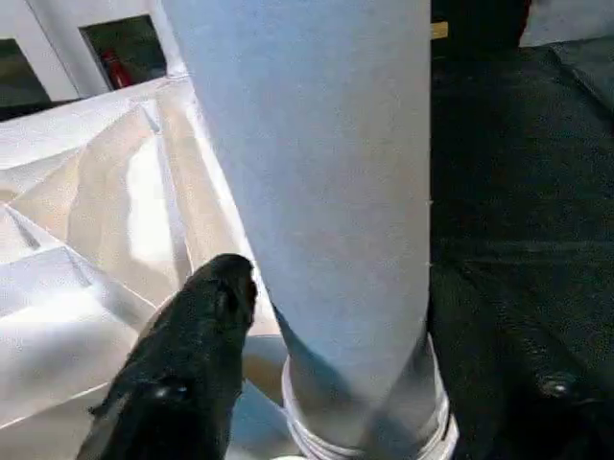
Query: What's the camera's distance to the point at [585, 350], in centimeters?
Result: 17.8
